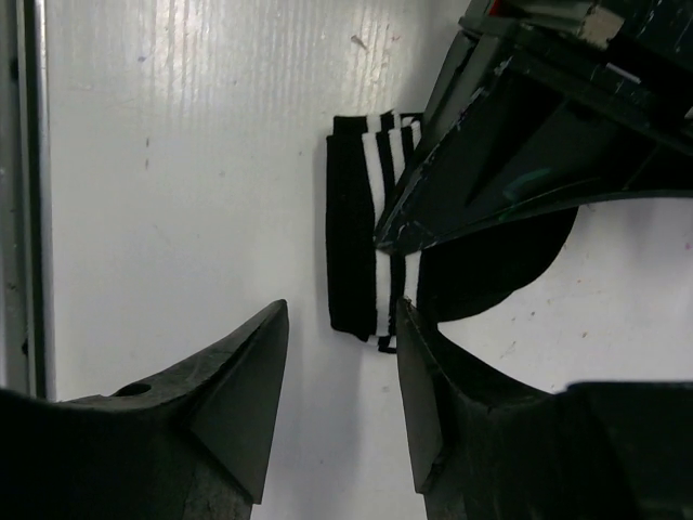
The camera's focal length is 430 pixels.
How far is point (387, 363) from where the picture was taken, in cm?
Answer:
~19.2 centimetres
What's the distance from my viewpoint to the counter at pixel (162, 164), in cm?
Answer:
~16.0 centimetres
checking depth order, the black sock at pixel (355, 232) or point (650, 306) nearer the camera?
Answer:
The black sock at pixel (355, 232)
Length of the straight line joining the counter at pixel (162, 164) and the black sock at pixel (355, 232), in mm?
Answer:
~77 millimetres
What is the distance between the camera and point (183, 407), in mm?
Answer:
~64 millimetres
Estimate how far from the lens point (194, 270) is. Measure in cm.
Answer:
~16.9 centimetres
